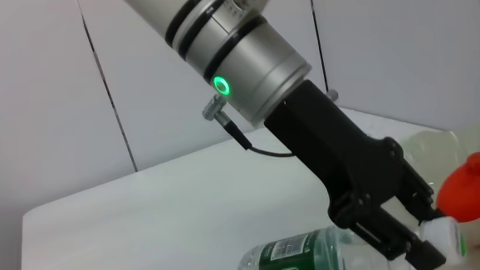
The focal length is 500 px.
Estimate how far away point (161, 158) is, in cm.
92.4
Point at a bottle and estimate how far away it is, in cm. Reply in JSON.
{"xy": [328, 267], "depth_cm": 38.1}
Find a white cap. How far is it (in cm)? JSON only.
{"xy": [440, 232], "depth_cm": 33.6}
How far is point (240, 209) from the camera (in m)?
0.653
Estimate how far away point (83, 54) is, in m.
0.819
